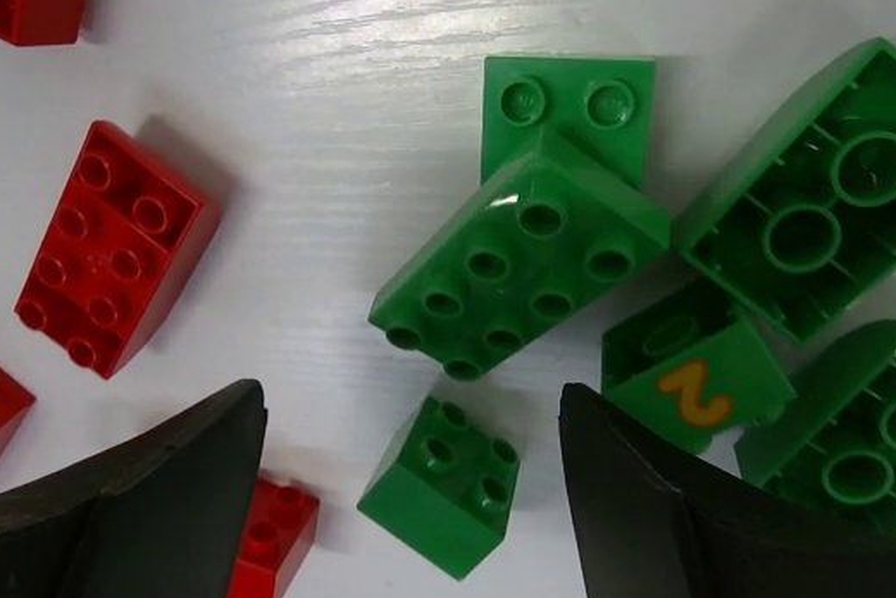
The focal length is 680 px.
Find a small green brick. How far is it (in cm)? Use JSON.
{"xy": [441, 490], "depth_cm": 15.6}
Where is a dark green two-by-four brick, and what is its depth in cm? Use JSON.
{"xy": [871, 447], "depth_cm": 13.7}
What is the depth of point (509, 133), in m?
0.131
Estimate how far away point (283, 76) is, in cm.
15.7
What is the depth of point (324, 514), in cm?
20.8
